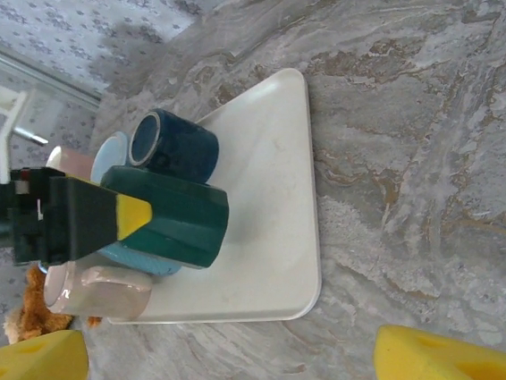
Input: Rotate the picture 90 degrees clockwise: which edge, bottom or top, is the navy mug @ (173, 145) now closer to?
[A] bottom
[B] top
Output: B
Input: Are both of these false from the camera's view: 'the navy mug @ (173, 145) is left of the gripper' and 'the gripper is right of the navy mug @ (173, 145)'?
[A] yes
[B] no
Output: B
